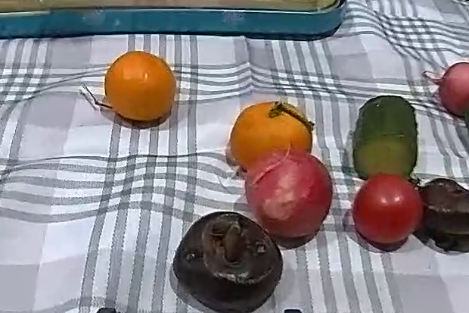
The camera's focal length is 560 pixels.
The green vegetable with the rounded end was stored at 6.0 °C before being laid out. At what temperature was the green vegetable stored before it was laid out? It was stored at 6.0 °C.
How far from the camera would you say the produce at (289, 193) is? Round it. About 10 inches.
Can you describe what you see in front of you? Several fruits and vegetables, including orange, red, green and dark ones, are spread out on a grey and white checked cloth, with part of a blue-rimmed object at the top.
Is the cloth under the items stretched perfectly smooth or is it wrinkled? The cloth is wrinkled, with soft creases running across it.
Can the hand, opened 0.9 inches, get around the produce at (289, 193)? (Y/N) N.
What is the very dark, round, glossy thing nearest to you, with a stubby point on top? Probably a water chestnut
